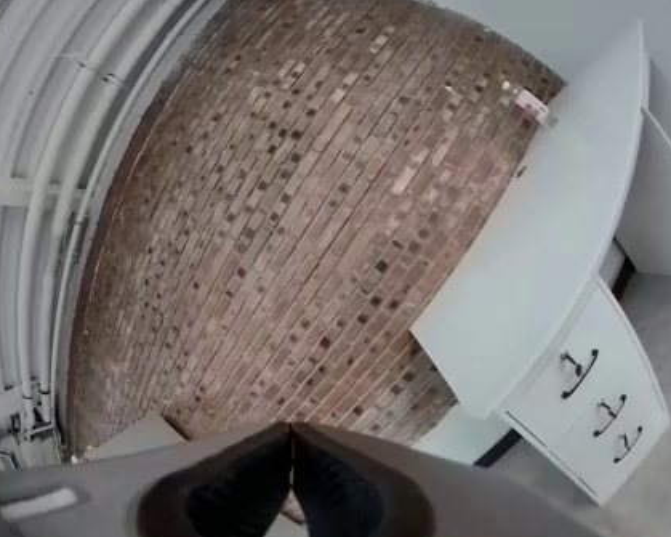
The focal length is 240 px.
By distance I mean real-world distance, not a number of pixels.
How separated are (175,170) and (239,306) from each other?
2.573 feet

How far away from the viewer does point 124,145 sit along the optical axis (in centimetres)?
108.8

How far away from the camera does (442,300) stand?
0.823 meters

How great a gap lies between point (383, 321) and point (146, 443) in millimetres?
1323

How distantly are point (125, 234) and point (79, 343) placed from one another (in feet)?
3.546

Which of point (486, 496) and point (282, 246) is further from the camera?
point (282, 246)

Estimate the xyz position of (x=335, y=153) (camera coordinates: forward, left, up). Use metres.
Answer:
(0.957, -0.009, 0.467)

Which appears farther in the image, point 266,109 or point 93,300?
point 93,300

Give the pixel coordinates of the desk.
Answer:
(548, 247)

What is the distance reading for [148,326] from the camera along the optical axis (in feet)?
3.506

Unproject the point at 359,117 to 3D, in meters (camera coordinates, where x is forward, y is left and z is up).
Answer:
(0.947, -0.113, 0.620)

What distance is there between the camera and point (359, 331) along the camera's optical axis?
3.115 feet

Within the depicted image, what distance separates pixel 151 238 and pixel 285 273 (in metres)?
0.790

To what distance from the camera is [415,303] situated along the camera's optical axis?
92.7 centimetres

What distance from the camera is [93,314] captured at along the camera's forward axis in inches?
44.78

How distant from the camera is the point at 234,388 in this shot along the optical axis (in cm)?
100.9

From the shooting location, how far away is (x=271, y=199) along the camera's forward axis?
98.6cm

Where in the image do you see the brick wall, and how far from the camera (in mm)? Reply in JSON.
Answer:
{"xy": [309, 183], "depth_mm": 968}

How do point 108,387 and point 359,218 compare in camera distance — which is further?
point 108,387
